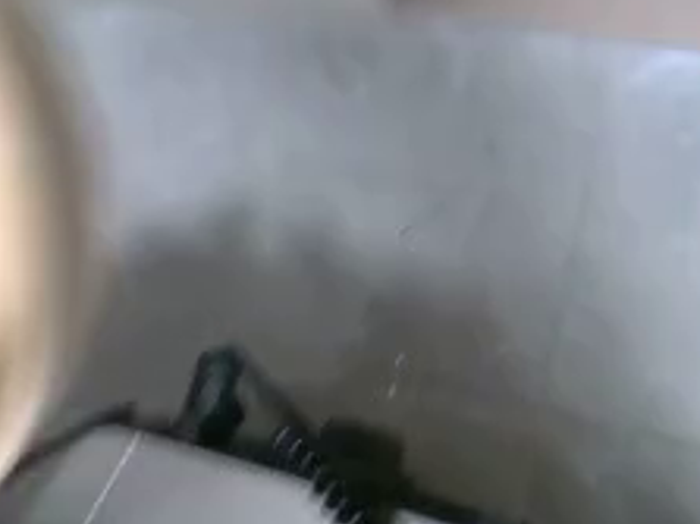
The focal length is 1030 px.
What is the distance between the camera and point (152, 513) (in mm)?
568

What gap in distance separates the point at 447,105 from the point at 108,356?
341 millimetres

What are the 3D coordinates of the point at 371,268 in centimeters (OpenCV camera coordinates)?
(1.6, 0.3, 79.8)

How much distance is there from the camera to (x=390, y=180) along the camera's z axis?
0.797m

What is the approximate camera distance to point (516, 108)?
0.785m

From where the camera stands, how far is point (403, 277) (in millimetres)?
793

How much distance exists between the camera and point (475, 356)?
780 millimetres

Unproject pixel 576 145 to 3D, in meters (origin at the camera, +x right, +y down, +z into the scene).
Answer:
(0.167, -0.088, 0.775)

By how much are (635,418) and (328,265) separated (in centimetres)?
25.2

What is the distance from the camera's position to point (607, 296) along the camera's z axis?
76.5 cm

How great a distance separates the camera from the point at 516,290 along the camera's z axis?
777 mm

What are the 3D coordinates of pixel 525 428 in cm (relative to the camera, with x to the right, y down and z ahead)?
(12.8, 12.0, 77.0)

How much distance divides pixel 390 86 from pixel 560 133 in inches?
5.27

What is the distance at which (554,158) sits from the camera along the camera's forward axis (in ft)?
2.550

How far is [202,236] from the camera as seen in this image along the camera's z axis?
32.41 inches
